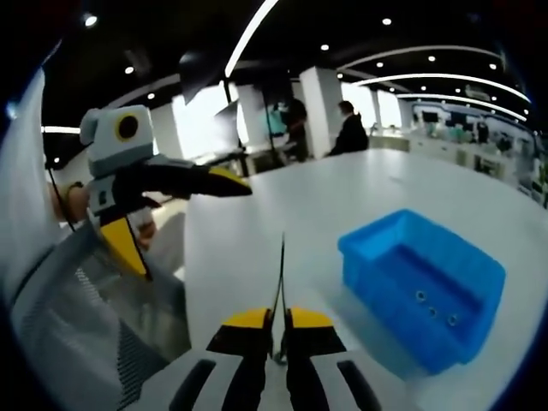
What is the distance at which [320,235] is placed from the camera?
278mm

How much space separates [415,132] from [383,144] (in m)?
2.305

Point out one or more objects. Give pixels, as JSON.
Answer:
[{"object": "tweezers", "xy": [281, 274]}]

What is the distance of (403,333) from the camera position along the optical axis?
9.9 cm

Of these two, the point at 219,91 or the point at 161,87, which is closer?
the point at 161,87

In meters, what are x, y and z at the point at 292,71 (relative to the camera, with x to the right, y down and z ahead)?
(0.385, -3.517, 3.218)

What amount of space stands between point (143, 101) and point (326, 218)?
4.368 metres

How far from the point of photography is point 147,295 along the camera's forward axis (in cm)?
16.8

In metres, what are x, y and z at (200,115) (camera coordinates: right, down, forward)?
(-1.673, -2.330, 3.292)

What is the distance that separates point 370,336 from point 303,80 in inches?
186.45

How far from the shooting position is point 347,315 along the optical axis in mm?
148

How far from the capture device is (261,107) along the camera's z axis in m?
1.710

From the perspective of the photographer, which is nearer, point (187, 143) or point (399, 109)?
point (187, 143)

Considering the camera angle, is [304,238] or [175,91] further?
[175,91]

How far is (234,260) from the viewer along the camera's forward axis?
0.857 ft

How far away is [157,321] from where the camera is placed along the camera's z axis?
6.08 inches

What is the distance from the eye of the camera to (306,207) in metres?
0.382

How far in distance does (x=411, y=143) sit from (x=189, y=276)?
9.614 ft
